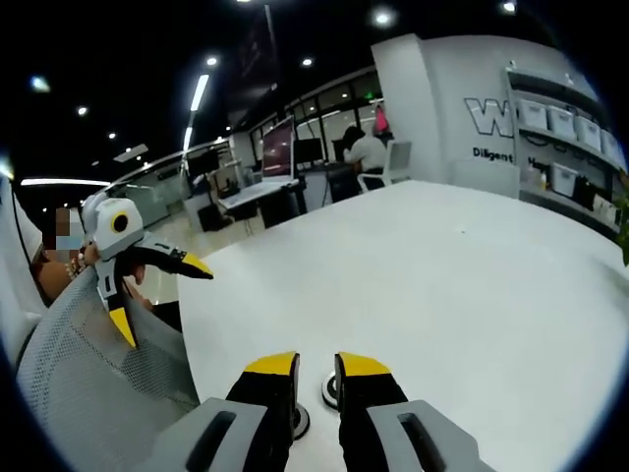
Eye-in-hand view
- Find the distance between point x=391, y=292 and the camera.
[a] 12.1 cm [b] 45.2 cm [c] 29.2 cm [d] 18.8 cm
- c
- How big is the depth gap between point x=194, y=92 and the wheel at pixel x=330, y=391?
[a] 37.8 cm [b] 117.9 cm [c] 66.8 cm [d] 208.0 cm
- d
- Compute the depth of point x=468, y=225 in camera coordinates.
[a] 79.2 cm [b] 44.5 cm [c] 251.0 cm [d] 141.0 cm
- b
